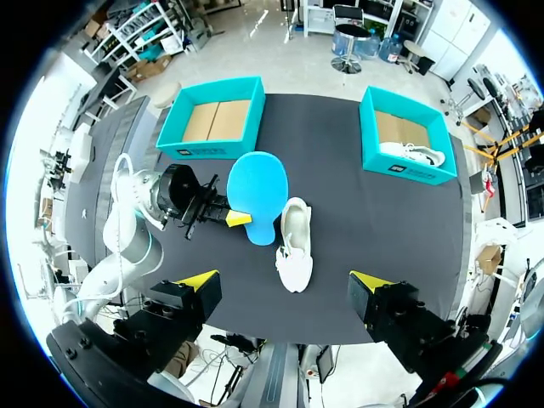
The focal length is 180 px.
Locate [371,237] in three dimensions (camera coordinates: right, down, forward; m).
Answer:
(0.295, 0.097, 0.557)

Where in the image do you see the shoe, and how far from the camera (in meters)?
(293, 246), 0.493 meters

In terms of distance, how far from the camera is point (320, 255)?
22.15 inches

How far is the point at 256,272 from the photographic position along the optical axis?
1.870 feet

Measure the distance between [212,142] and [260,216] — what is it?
355mm

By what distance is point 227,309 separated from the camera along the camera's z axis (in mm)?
558

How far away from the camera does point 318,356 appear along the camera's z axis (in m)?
0.833

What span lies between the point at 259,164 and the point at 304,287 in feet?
1.423

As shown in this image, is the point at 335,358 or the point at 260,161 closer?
the point at 260,161

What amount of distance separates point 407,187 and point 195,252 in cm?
83.8

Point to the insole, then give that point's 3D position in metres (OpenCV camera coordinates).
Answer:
(257, 200), at (-0.040, -0.013, 0.249)

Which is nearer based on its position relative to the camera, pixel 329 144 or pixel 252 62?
pixel 329 144

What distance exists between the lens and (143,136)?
873mm

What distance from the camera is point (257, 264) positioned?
1.880 ft

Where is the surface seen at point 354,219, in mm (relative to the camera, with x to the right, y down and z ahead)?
(229, 35, 569)

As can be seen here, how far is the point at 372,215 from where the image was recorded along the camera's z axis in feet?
1.856

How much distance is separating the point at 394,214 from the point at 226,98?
83.2cm

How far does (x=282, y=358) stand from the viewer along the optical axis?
2.286 ft

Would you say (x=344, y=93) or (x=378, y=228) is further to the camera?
(x=344, y=93)
